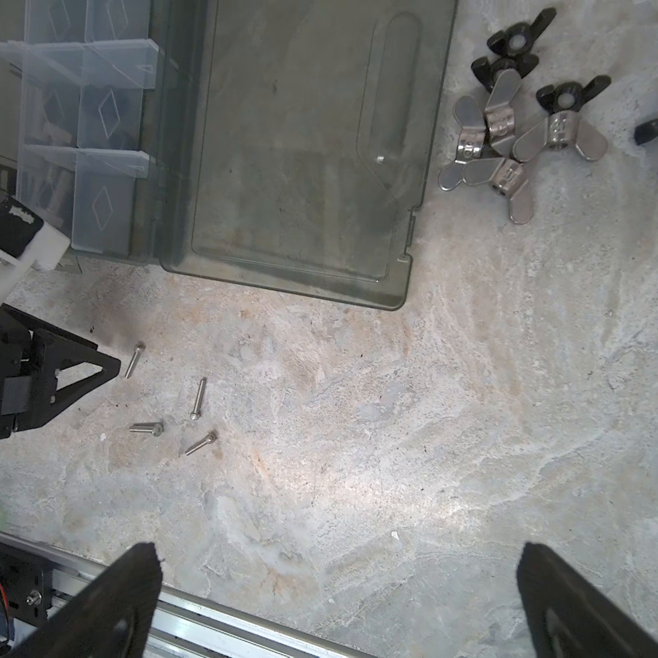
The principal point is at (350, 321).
hey, could you tell me where the screw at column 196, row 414 is compared to the gripper's fingertips? i'd like x, y, z in metres, with the camera's axes being x right, y down, z forward.
Answer:
(-0.131, 0.006, 0.249)
Estimate the offset from the camera to the lid in metres, expressed along x right, y down, z forward.
Answer:
(-0.036, -0.123, 0.305)
